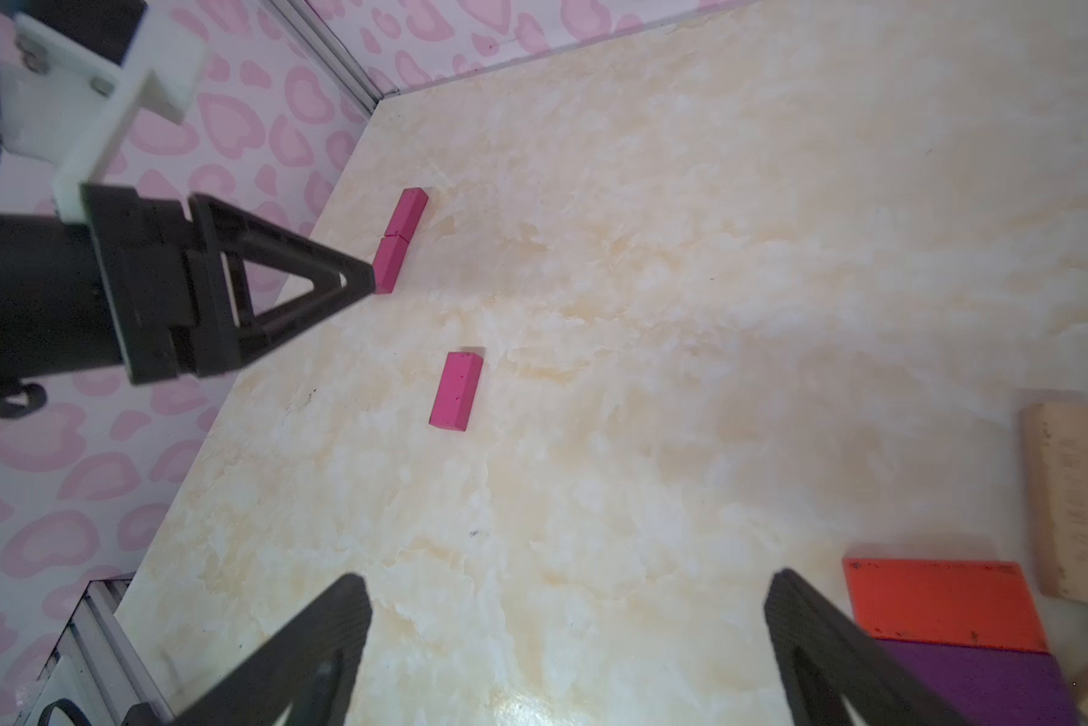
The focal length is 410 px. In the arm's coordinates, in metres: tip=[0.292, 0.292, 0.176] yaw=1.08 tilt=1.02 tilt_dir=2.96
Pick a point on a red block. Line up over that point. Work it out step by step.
Red block: at (462, 364)
Where the gripper would land: (691, 594)
Gap right in the picture ≈ -0.161 m
Gap up in the picture ≈ 0.158 m
Picture right, in the arm's axes = (cos(yaw), sin(yaw)) = (cos(1.08), sin(1.08)) = (0.471, 0.882)
Picture up, in the arm's axes = (-sin(yaw), cos(yaw)) = (-0.882, 0.471)
Move = gap right · picture right + gap up · picture up = -0.161 · (0.471, 0.882) + 0.158 · (-0.882, 0.471) = (-0.215, -0.068) m
Goal = tip + move = (0.292, 0.292) + (-0.215, -0.068) = (0.077, 0.224) m
Length of the move = √((-0.215)² + (-0.068)²) = 0.225 m
Lined up to begin with (within 0.02 m)? 0.225 ≥ 0.02, so no
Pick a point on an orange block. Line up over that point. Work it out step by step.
Orange block: at (925, 601)
Where the gripper would land: (691, 594)
Gap right in the picture ≈ 0.101 m
Gap up in the picture ≈ -0.002 m
Picture right, in the arm's axes = (cos(yaw), sin(yaw)) = (cos(1.08), sin(1.08)) = (0.471, 0.882)
Picture up, in the arm's axes = (-sin(yaw), cos(yaw)) = (-0.882, 0.471)
Move = gap right · picture right + gap up · picture up = 0.101 · (0.471, 0.882) + (-0.002) · (-0.882, 0.471) = (0.049, 0.088) m
Goal = tip + move = (0.292, 0.292) + (0.049, 0.088) = (0.341, 0.380) m
Length of the move = √(0.049² + 0.088²) = 0.101 m
Lined up to begin with (within 0.02 m)? 0.101 ≥ 0.02, so no
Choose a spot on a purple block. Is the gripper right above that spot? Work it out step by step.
Purple block: at (1002, 686)
Where the gripper would land: (691, 594)
Gap right in the picture ≈ 0.116 m
Gap up in the picture ≈ -0.029 m
Picture right, in the arm's axes = (cos(yaw), sin(yaw)) = (cos(1.08), sin(1.08)) = (0.471, 0.882)
Picture up, in the arm's axes = (-sin(yaw), cos(yaw)) = (-0.882, 0.471)
Move = gap right · picture right + gap up · picture up = 0.116 · (0.471, 0.882) + (-0.029) · (-0.882, 0.471) = (0.080, 0.089) m
Goal = tip + move = (0.292, 0.292) + (0.080, 0.089) = (0.372, 0.381) m
Length of the move = √(0.080² + 0.089²) = 0.120 m
Lined up (within 0.02 m)? 0.120 ≥ 0.02, so no
